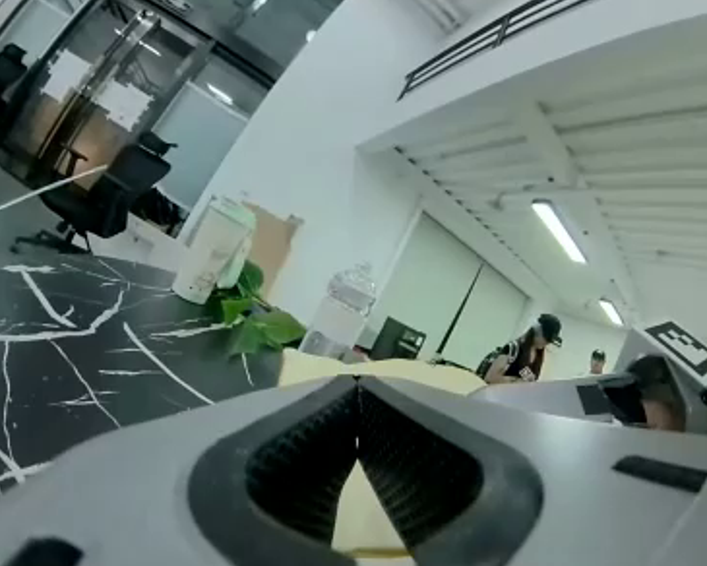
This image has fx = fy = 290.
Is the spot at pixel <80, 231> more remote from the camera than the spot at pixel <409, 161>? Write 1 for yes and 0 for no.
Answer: 0
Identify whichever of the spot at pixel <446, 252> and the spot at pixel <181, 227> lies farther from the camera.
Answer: The spot at pixel <446, 252>.
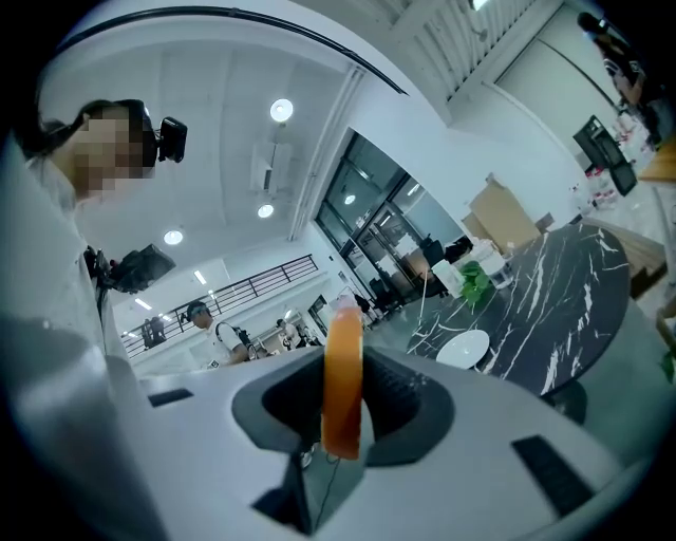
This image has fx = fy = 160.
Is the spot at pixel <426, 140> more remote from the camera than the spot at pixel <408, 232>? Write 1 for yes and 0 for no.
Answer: 0
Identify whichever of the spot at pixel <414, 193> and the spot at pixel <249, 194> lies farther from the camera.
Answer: The spot at pixel <249, 194>.
